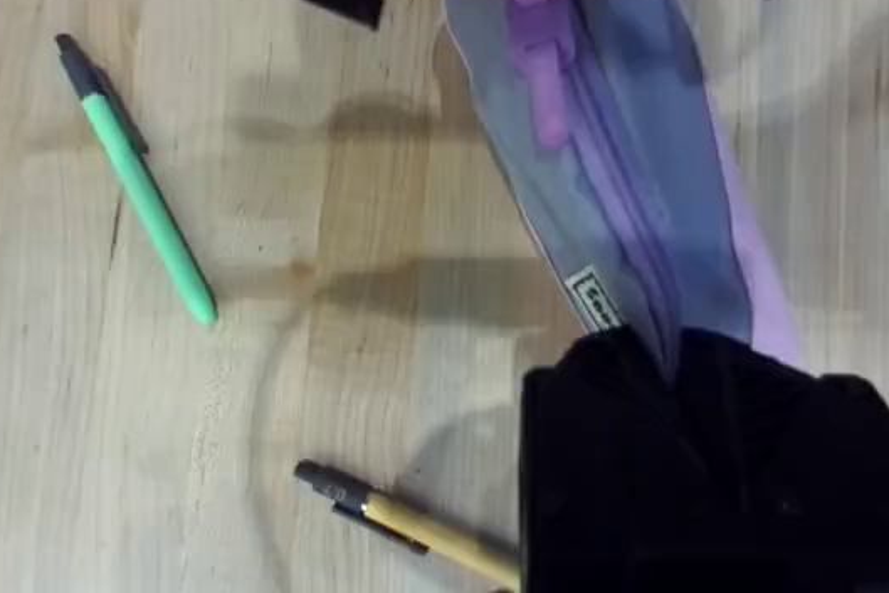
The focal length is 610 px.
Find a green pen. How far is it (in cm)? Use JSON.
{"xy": [140, 182], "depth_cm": 26.6}
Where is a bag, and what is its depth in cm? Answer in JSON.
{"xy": [624, 173], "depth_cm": 18.5}
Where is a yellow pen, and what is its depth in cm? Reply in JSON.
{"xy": [417, 526], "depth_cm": 25.1}
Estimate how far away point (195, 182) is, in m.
0.27
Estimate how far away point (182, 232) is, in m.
0.27
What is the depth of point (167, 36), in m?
0.28
